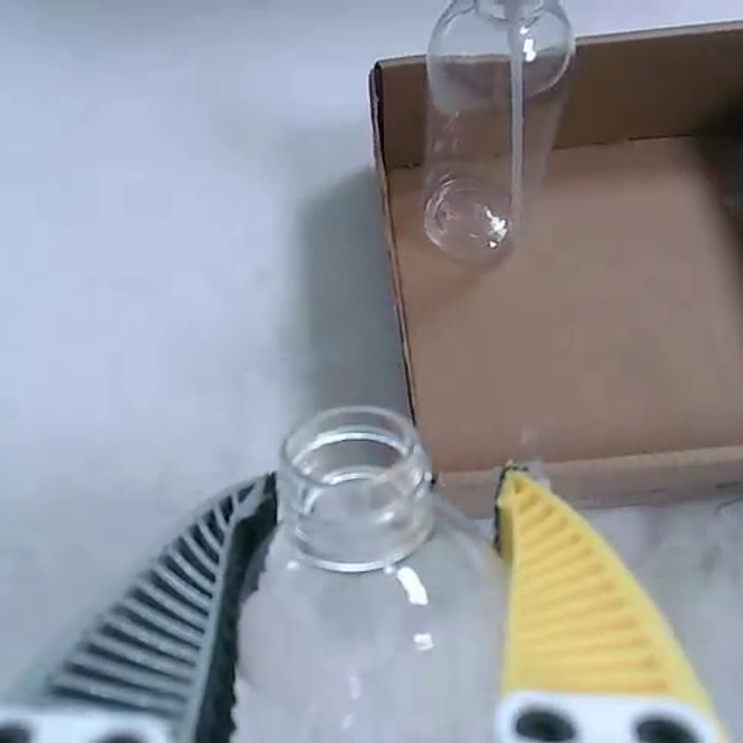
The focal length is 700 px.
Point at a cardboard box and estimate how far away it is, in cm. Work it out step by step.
Position in the image: (652, 339)
Edges: (599, 38), (650, 501)
Apparent size = √((650 − 599)² + (501 − 38)²) = 466 px
Physical size ≈ 15.7 cm
Distance = focal length × physical size / apparent size = 700 × 15.7 / 466 = 23.6 cm
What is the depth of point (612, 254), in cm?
26.2
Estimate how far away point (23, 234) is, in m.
0.283
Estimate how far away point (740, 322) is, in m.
0.247
